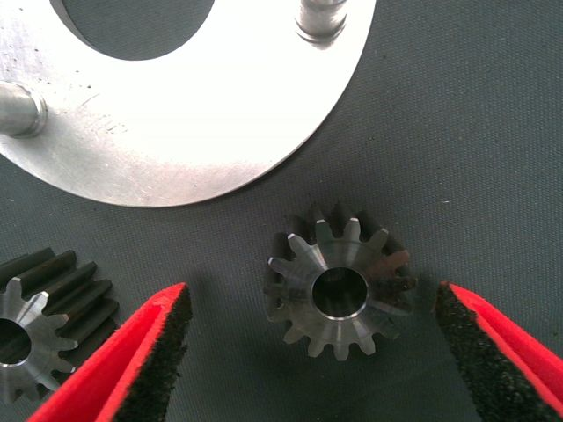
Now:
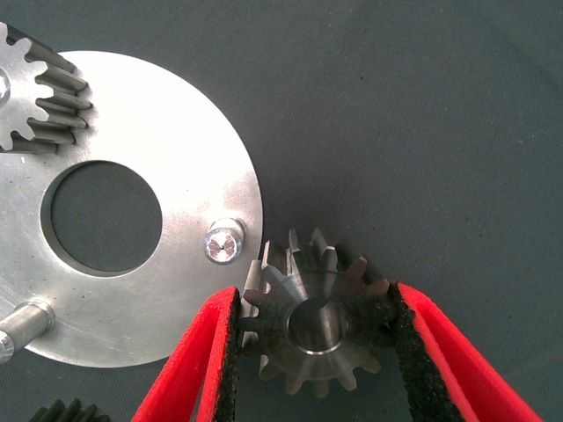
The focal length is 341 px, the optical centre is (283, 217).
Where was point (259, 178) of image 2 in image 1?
out of view
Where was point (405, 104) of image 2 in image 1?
out of view
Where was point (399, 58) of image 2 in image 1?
out of view
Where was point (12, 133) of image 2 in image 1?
out of view
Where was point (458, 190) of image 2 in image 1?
out of view
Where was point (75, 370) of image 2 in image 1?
[71, 208]
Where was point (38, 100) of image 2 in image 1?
out of view
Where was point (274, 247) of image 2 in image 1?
on the gripper
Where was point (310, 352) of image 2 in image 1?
moved
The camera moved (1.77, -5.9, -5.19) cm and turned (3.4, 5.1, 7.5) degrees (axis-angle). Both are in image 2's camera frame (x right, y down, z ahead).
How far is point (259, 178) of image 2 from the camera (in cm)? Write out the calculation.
In image 1: out of view, so can't triangulate
Depth by eye ≈ 15.2 cm
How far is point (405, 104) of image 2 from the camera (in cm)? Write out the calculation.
In image 1: out of view, so can't triangulate
Depth by eye ≈ 15.3 cm
